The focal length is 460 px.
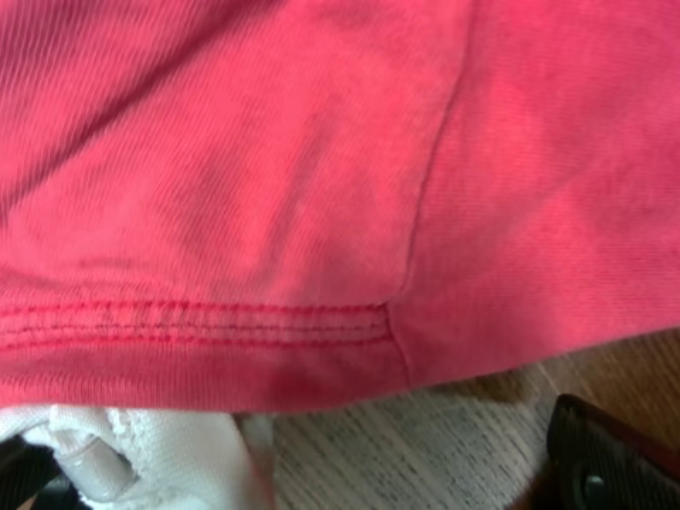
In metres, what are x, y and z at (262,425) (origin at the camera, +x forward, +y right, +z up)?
(0.096, -0.016, -0.036)

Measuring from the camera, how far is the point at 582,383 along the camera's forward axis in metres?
0.106

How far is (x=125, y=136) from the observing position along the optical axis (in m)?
0.078

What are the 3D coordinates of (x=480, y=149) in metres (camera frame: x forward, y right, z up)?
(0.086, 0.026, 0.020)

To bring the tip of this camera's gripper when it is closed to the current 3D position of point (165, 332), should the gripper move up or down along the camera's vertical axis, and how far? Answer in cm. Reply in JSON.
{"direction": "up", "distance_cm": 2.0}

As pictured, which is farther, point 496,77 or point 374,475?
point 374,475

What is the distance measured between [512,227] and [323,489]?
0.073 meters

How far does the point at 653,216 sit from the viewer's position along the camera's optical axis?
0.307ft

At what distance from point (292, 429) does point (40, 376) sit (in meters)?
0.052

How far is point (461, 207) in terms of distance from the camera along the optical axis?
0.088 metres

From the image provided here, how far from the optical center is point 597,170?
9.2cm

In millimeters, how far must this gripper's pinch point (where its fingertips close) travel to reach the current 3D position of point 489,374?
38

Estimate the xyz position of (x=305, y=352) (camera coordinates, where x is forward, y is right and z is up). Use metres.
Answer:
(0.086, -0.007, -0.018)

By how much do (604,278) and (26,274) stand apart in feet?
0.366

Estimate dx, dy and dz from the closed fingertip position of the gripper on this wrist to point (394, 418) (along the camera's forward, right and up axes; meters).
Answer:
(0.009, 0.015, -0.003)

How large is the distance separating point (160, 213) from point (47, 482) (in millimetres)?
50

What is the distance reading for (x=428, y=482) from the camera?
108mm

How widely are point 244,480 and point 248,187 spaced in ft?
0.195

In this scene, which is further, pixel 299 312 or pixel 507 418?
pixel 507 418

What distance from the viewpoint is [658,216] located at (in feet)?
0.307

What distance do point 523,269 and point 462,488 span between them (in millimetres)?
56

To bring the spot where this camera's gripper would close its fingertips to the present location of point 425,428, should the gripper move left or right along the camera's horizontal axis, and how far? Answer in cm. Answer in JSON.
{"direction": "right", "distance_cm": 2.2}

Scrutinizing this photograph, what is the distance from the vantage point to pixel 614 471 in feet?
0.248

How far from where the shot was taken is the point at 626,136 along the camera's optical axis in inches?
3.59
